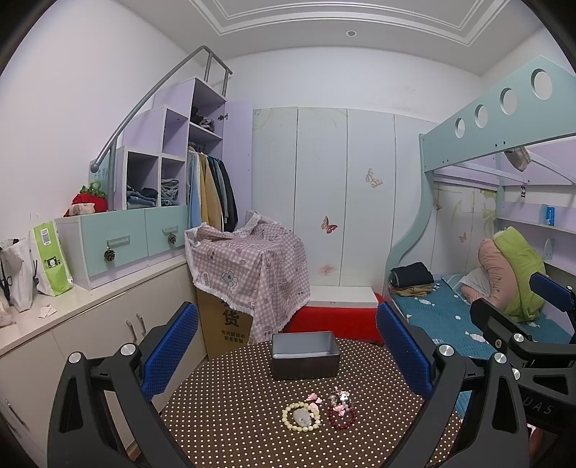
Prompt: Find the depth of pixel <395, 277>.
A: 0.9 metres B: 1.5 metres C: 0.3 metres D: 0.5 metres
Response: B

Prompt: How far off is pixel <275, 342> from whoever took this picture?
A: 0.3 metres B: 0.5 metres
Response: B

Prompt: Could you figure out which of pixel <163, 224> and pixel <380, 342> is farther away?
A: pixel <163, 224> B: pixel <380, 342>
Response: B

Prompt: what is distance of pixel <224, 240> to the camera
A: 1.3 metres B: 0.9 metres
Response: A

